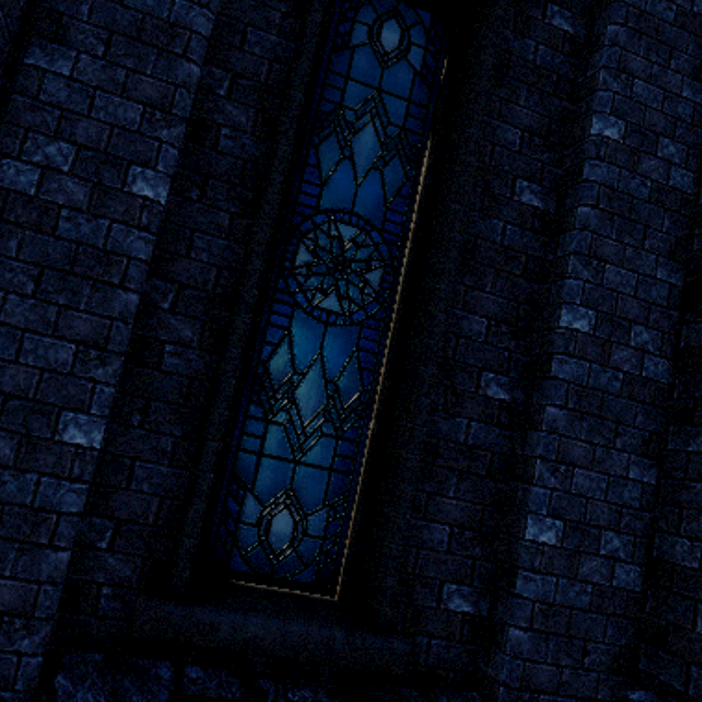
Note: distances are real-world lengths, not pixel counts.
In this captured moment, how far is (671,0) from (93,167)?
4647 millimetres

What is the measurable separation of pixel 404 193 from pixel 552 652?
11.1ft

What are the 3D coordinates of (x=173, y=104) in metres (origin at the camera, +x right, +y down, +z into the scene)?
(-1.09, -1.50, 3.50)

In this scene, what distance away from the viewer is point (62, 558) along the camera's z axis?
10.1 ft

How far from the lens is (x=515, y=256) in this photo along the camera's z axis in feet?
15.2

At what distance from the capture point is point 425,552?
416 centimetres

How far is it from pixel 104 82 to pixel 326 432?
2688 millimetres

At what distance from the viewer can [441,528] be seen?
4220 millimetres

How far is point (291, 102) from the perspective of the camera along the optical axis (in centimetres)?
396

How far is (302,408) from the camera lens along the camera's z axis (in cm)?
423

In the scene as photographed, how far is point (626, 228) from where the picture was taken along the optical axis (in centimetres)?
465

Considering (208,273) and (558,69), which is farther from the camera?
(558,69)

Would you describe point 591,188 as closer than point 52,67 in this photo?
No

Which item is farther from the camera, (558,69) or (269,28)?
(558,69)

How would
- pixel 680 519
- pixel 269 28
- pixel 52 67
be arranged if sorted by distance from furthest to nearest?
pixel 680 519, pixel 269 28, pixel 52 67

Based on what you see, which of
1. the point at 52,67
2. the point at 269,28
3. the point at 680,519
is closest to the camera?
the point at 52,67

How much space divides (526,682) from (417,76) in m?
4.45

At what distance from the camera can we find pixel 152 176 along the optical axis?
3421mm

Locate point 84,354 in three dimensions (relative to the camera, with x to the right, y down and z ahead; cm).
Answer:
(-152, 2, 320)

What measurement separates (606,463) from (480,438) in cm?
87

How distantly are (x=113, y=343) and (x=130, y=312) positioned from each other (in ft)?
0.69

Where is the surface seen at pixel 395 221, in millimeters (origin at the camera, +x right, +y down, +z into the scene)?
(316, -996, 4627)

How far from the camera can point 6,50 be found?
322cm
